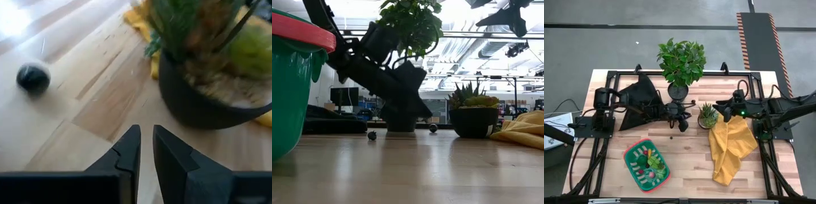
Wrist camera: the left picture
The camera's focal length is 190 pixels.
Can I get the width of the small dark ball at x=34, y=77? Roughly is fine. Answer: Roughly 3 centimetres
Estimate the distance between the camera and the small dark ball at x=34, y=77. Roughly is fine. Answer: Roughly 15 centimetres
